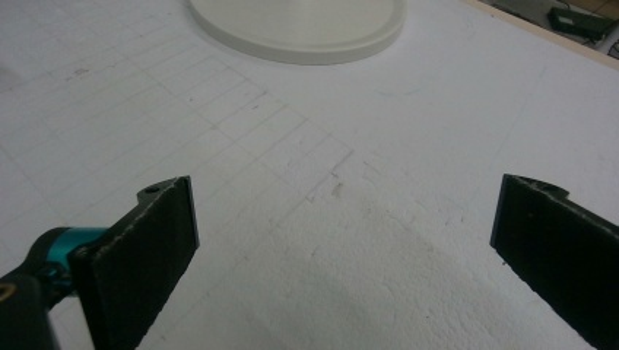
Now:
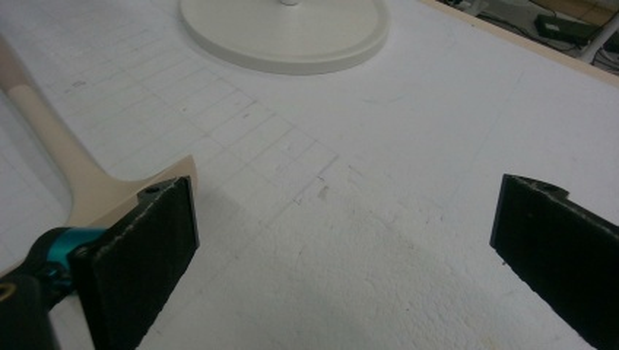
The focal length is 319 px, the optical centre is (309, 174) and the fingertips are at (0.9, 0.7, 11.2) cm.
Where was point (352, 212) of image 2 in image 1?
[368, 211]
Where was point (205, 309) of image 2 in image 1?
[212, 313]
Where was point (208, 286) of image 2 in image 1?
[215, 288]
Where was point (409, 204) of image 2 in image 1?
[428, 204]
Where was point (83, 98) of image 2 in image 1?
[86, 86]
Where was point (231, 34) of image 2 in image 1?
[240, 21]
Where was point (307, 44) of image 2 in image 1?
[319, 33]
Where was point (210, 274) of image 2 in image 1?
[218, 276]
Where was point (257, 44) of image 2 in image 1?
[267, 32]
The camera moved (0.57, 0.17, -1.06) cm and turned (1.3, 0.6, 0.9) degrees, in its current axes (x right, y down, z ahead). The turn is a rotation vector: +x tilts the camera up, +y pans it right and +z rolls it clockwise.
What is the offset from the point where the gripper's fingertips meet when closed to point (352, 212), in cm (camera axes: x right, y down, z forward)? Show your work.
Same point in image 1: (368, 211)
Lens distortion: small
Without the rotation = (368, 211) rotated by (-1.3, -0.6, -0.9) degrees = (365, 217)
Parallax in x = 365 - 352 = 13 px
Pixels from centre = 365 - 309 = 56 px
Depth = (focal length * move right - pixels from centre * move ahead) / parallax = (319 * 0.57 - 56 * (-1.06)) / 13 = (181.83 - (-59.36)) / 13 = 241.19 / 13 = 18.6 cm
Right of the camera = (x - centre x) * depth / focal length = (352 - 309) * 18.6 / 319 = 2.5 cm
Down from the camera = (y - centre y) * depth / focal length = (212 - 174) * 18.6 / 319 = 2.2 cm
From the fingertips = (right, down, depth) - fingertips = (2.5, 2.2, 18.6) - (0.9, 0.7, 11.2) = (1.6, 1.5, 7.4) cm
Between the fingers? no
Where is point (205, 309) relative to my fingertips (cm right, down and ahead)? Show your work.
Same point in image 1: (212, 313)
Lens distortion: small, but there's too little parallax to triangulate reliably
Estimated depth ~ 14.6 cm
Right of the camera = (x - centre x) * depth / focal length = (205 - 309) * 14.6 / 319 = -4.8 cm
Down from the camera = (y - centre y) * depth / focal length = (309 - 174) * 14.6 / 319 = 6.2 cm
From the fingertips = (right, down, depth) - fingertips = (-4.8, 6.2, 14.6) - (0.9, 0.7, 11.2) = (-5.7, 5.5, 3.4) cm
Between the fingers? no
